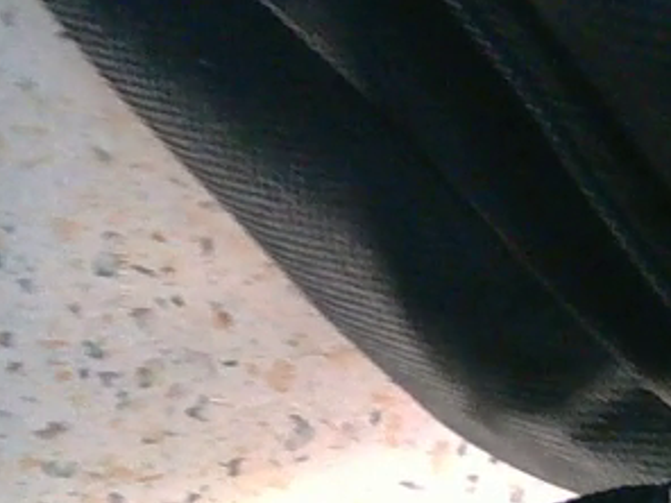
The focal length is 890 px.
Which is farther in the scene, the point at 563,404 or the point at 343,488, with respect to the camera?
the point at 343,488

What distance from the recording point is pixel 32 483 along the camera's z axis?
0.397 feet

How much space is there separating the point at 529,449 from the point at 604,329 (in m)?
0.03

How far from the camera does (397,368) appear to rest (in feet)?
0.39

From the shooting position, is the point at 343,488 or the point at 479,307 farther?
the point at 343,488

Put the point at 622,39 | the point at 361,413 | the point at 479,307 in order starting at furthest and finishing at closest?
1. the point at 361,413
2. the point at 479,307
3. the point at 622,39

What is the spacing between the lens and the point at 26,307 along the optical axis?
0.12m

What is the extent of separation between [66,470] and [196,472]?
0.057 ft

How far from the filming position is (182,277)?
0.12 meters

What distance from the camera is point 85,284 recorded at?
120 mm

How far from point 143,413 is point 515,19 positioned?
0.237 ft

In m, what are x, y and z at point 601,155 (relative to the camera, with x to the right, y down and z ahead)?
(0.026, -0.009, 0.086)

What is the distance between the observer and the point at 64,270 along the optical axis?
119mm

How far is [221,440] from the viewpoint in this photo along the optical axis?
12.4 centimetres

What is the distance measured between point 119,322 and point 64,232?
14mm

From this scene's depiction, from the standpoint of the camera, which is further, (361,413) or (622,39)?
(361,413)

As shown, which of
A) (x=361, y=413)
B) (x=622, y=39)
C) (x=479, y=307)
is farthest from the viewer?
(x=361, y=413)

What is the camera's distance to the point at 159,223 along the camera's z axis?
12.0 centimetres

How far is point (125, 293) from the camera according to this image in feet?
0.40

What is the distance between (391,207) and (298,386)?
0.108 ft

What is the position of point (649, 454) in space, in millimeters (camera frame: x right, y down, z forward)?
(38, 24, 102)

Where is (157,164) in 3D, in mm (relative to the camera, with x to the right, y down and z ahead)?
(-23, -11, 120)
